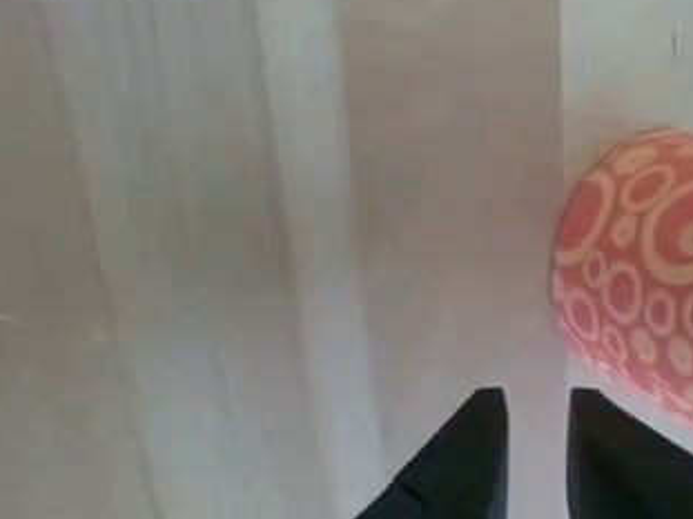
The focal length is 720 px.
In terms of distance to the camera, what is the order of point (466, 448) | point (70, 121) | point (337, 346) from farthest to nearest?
point (337, 346)
point (70, 121)
point (466, 448)

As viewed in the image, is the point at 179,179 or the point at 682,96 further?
the point at 682,96

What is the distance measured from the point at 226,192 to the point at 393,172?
0.031 m

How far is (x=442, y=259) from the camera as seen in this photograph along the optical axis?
0.146 m

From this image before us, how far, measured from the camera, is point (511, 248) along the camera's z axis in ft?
0.492

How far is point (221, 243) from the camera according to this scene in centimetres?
13.3

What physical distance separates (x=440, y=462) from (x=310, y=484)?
0.078 m

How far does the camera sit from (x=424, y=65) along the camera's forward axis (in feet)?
0.447

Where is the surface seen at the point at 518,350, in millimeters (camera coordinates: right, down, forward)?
(39, 20, 156)

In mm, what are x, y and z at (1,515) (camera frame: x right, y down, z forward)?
(-60, 45, 132)

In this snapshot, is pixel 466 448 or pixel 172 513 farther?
pixel 172 513

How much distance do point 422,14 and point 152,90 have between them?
49mm

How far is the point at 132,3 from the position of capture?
121 millimetres

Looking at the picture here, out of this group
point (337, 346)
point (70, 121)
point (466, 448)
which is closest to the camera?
point (466, 448)

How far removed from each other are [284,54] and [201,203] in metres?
0.029

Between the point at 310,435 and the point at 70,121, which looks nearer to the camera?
the point at 70,121

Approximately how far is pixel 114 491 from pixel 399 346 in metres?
0.060

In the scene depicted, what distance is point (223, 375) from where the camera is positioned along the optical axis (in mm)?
138

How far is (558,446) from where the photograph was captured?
0.165 meters

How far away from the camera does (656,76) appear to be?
0.495 feet

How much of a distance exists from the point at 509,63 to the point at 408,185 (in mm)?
31

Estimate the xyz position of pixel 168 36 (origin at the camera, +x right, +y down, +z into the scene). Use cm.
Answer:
(-2.8, -3.6, 12.4)

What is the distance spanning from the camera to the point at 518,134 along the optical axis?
0.145 metres
